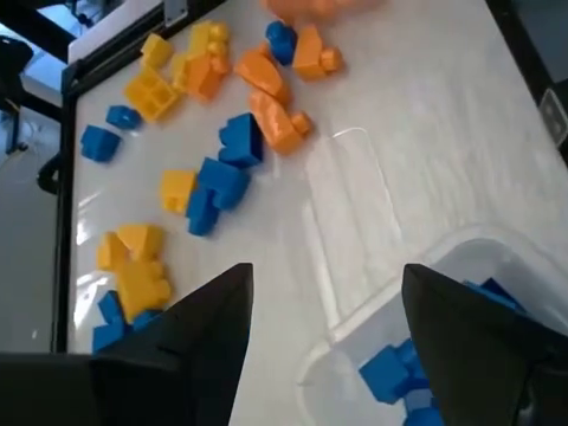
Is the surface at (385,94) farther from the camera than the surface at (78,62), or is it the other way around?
the surface at (78,62)
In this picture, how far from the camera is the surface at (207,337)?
6.7 cm
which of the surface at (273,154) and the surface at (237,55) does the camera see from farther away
the surface at (237,55)
